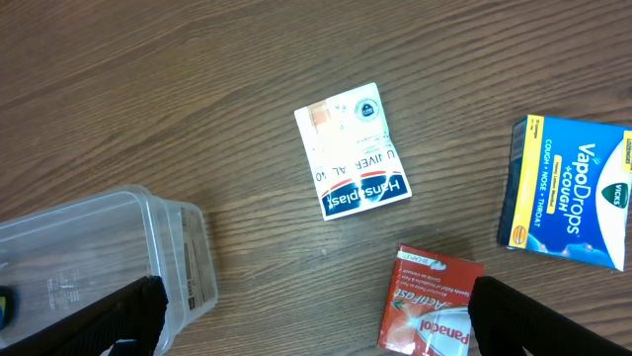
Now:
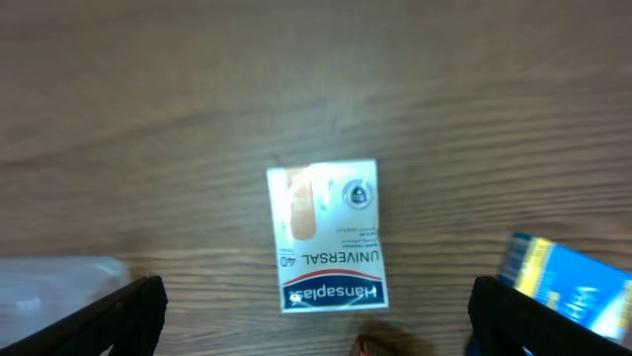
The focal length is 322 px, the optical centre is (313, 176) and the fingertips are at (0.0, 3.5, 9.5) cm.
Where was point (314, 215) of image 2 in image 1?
[335, 134]
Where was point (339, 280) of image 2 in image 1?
[366, 182]
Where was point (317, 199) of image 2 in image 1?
[335, 122]
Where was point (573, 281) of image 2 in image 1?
[572, 142]
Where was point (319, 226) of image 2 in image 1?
[341, 142]
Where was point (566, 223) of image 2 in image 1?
[559, 107]
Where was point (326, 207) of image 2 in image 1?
[344, 126]
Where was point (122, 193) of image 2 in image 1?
[186, 165]
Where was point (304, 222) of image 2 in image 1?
[329, 142]
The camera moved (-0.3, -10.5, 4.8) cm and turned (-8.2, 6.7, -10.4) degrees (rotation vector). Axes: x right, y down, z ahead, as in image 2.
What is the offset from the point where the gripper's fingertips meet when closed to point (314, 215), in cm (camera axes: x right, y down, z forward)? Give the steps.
Same point in image 1: (335, 134)
Lens distortion: small
Without the rotation = (335, 134) rotated by (8.2, -6.7, 10.4) degrees = (309, 88)
Parallax in y = 88 − 215 = -127 px
Pixels from centre = 88 − 176 = -88 px
Depth = (focal length × move down − pixels from centre × move ahead) ÷ parallax = (322 × (-10.5) − (-88) × 4.8) ÷ (-127) = (-3381 − (-422.4)) ÷ (-127) = -2958.6 ÷ (-127) = 23.3 cm
Right of the camera = (x − centre x) × depth ÷ focal length = (314 − 313) × 23.3 ÷ 322 = 0.1 cm
Down from the camera = (y − centre y) × depth ÷ focal length = (215 − 176) × 23.3 ÷ 322 = 2.8 cm
Offset = (right, down, depth) − fingertips = (0.1, 2.8, 23.3) − (0.0, 3.5, 9.5) = (0.1, -0.7, 13.8) cm
Between the fingers? no
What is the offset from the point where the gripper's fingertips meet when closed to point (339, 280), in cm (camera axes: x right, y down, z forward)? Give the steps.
Same point in image 1: (366, 182)
Lens distortion: small
Without the rotation = (366, 182) rotated by (8.2, -6.7, 10.4) degrees = (330, 142)
Parallax in y = 142 − 280 = -138 px
Pixels from centre = 142 − 176 = -34 px
Depth = (focal length × move down − pixels from centre × move ahead) ÷ parallax = (322 × (-10.5) − (-34) × 4.8) ÷ (-138) = (-3381 − (-163.2)) ÷ (-138) = -3217.8 ÷ (-138) = 23.3 cm
Right of the camera = (x − centre x) × depth ÷ focal length = (339 − 313) × 23.3 ÷ 322 = 1.9 cm
Down from the camera = (y − centre y) × depth ÷ focal length = (280 − 176) × 23.3 ÷ 322 = 7.5 cm
Offset = (right, down, depth) − fingertips = (1.9, 7.5, 23.3) − (0.0, 3.5, 9.5) = (1.9, 4.0, 13.8) cm
Between the fingers? no
